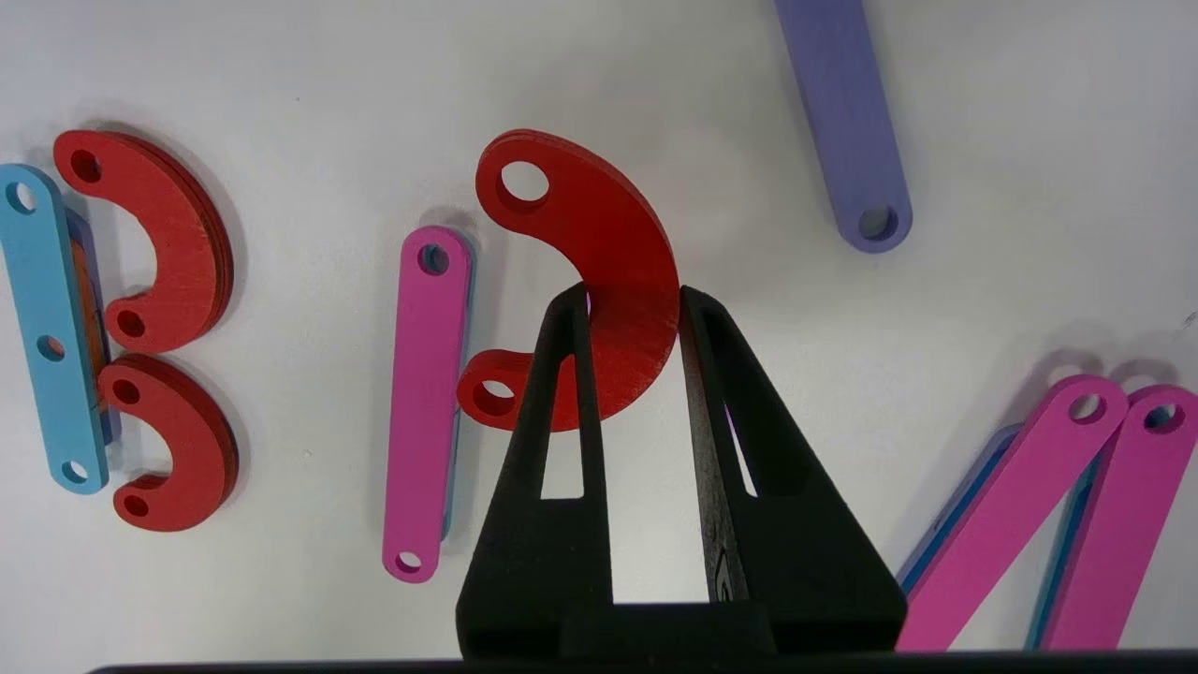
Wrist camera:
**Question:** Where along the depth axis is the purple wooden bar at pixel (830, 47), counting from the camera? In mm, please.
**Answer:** 148 mm

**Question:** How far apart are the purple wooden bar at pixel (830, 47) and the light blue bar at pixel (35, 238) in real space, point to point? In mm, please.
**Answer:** 240 mm

